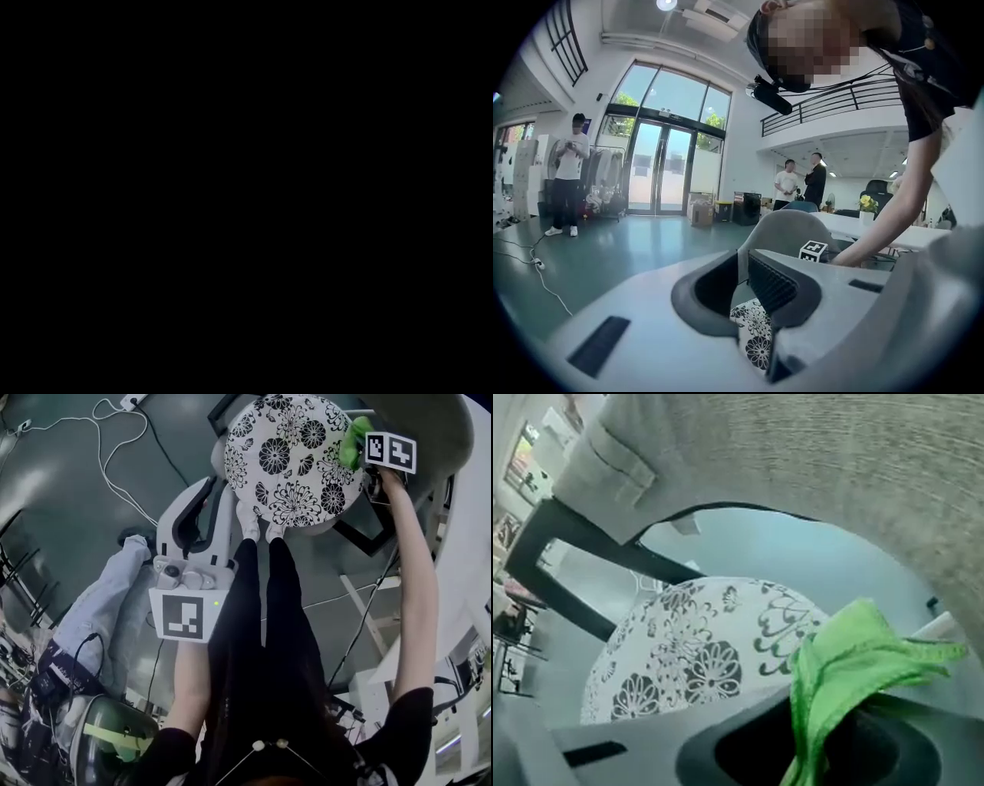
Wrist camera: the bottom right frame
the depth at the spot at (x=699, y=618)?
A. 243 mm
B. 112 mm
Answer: A.
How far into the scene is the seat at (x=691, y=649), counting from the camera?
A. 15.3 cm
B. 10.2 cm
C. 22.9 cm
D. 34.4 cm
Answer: C.
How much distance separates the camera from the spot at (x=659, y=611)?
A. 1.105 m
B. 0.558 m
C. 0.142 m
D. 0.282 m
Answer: D.
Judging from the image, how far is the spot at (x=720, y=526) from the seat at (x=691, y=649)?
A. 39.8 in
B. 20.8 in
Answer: A.
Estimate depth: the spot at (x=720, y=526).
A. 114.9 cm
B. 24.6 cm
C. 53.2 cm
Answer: A.
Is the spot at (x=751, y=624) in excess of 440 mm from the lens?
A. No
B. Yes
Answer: A.
